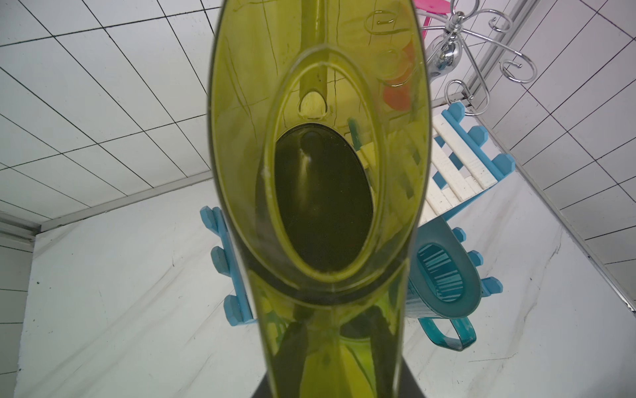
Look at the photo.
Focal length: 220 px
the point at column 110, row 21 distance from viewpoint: 11.7 inches
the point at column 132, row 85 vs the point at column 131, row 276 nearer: the point at column 132, row 85
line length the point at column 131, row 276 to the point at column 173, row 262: 3.1 inches
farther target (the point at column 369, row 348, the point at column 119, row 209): the point at column 119, row 209
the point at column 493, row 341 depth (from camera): 16.6 inches
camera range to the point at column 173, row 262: 18.0 inches
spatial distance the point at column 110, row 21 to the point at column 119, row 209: 14.3 inches
